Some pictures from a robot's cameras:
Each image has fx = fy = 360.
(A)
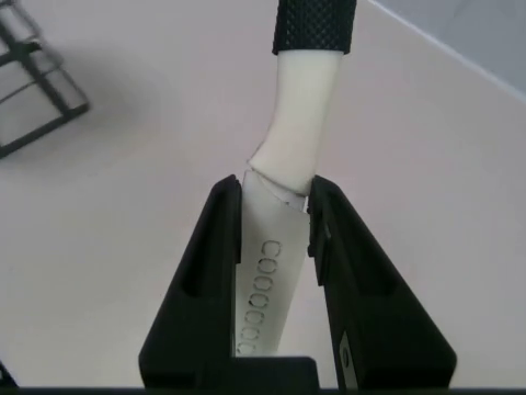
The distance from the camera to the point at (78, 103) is 36.2 centimeters.
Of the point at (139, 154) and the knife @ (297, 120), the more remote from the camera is the point at (139, 154).
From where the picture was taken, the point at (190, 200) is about 33.0 centimeters away.
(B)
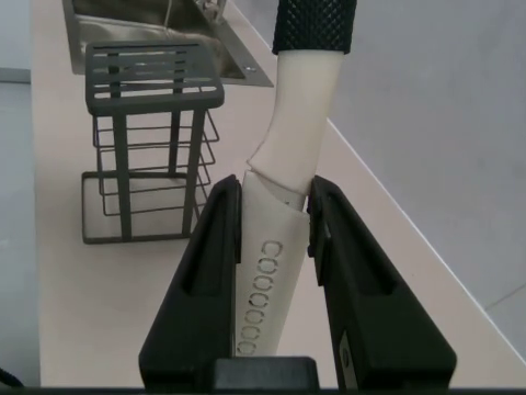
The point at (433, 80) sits 56.6 centimeters from the camera.
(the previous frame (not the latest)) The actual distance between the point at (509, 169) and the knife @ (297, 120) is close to 36.1 centimeters.
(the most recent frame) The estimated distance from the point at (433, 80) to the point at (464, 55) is 5.4 centimeters.
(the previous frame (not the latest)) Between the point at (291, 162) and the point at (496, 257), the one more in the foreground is the point at (291, 162).
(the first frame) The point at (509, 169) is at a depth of 37.2 centimeters.
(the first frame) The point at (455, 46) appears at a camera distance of 45.1 centimeters.
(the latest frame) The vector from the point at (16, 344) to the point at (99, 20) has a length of 86.4 centimeters.
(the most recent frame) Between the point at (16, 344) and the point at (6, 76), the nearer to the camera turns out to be the point at (16, 344).
